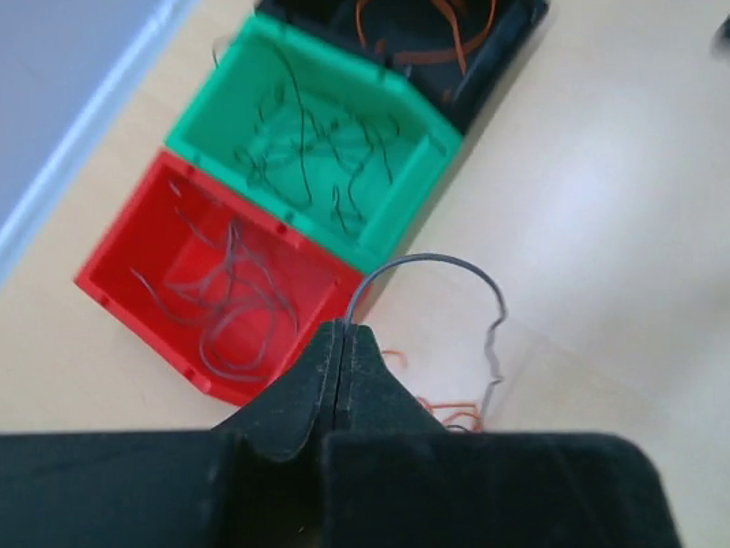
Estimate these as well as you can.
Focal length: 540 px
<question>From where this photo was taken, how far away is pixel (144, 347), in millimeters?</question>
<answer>452mm</answer>
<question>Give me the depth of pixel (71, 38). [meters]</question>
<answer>0.49m</answer>
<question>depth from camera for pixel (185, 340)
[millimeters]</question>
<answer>384mm</answer>
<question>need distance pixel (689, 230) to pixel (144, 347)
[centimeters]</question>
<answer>43cm</answer>
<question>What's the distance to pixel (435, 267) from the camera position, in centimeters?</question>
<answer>40cm</answer>
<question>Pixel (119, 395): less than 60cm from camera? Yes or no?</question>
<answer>yes</answer>
